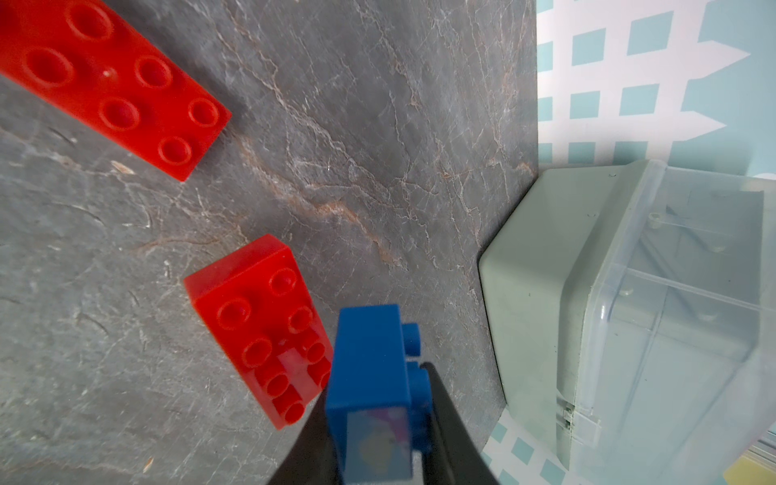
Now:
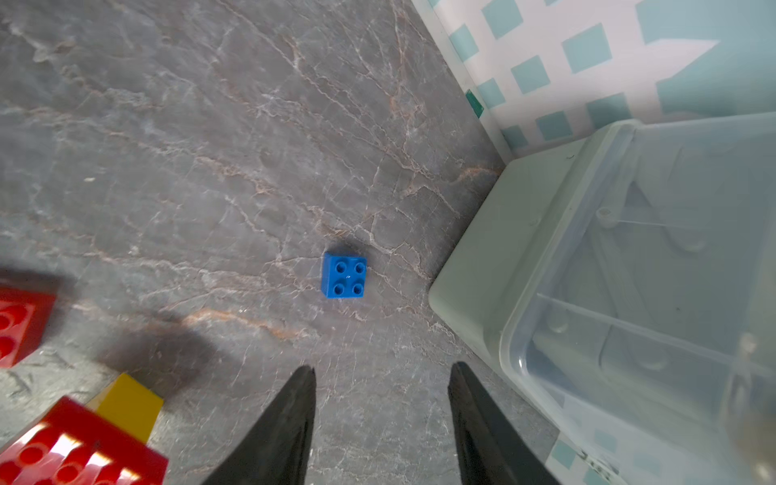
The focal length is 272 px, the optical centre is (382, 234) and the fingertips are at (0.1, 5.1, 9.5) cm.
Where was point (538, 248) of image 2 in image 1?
[609, 231]
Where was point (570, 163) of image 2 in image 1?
[615, 179]
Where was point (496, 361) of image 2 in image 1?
[580, 311]
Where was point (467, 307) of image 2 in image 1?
[532, 271]
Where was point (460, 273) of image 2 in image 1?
[516, 246]
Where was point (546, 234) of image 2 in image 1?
[614, 223]
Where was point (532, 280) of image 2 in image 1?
[611, 251]
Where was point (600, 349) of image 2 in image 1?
[662, 308]
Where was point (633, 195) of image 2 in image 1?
[673, 209]
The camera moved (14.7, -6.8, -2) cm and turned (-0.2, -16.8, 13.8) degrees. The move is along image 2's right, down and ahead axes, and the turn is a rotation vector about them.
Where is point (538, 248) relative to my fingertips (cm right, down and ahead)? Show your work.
Same point in image 1: (609, 231)
Lens distortion: small
Without the rotation = (609, 231) rotated by (0.2, 16.8, -13.8) degrees = (783, 141)
Disparity in x = 783 - 538 = 245 px
Pixels from centre = 783 - 382 = 401 px
Depth = (focal length * move right - pixels from centre * move ahead) / disparity = (272 * 14.7 - 401 * (-2)) / 245 = (3998.4 - (-802)) / 245 = 4800.4 / 245 = 19.6 cm
Right of the camera = (x - centre x) * depth / focal length = (538 - 382) * 19.6 / 272 = 11.2 cm
Down from the camera = (y - centre y) * depth / focal length = (248 - 234) * 19.6 / 272 = 1.0 cm
Offset = (right, down, depth) - fingertips = (11.2, 1.0, 19.6) - (0.1, 5.1, 9.5) = (11.1, -4.1, 10.1) cm
If I closed now, would that point be between the fingertips? no
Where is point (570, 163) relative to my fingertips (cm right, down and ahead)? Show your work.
Same point in image 1: (615, 179)
Lens distortion: small
Without the rotation = (615, 179) rotated by (0.2, 16.8, -13.8) degrees = (773, 69)
Disparity in x = 773 - 570 = 203 px
Pixels from centre = 773 - 382 = 391 px
Depth = (focal length * move right - pixels from centre * move ahead) / disparity = (272 * 14.7 - 391 * (-2)) / 203 = (3998.4 - (-782)) / 203 = 4780.4 / 203 = 23.5 cm
Right of the camera ~ 16.3 cm
Down from the camera ~ -5.8 cm
Offset = (right, down, depth) - fingertips = (16.3, -5.8, 23.5) - (0.1, 5.1, 9.5) = (16.2, -10.9, 14.0) cm
If I closed now, would that point be between the fingertips? no
